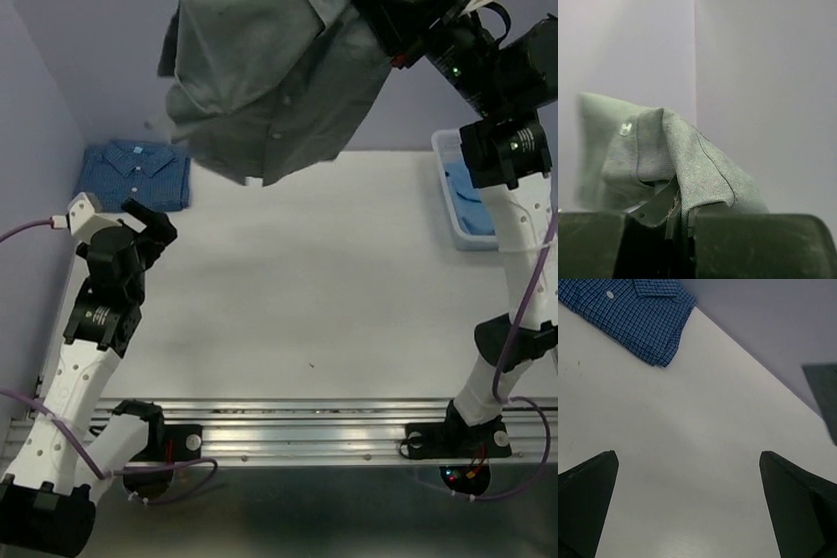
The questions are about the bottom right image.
Q: How far do the fingertips need to slide left or right to match up with the blue shirt @ column 615, row 295?
A: Measured sideways from the fingers, the position of the blue shirt @ column 615, row 295 is 135mm to the left.
Q: Depth of the blue shirt @ column 615, row 295 from the viewer?
A: In this image, the depth of the blue shirt @ column 615, row 295 is roughly 450mm.
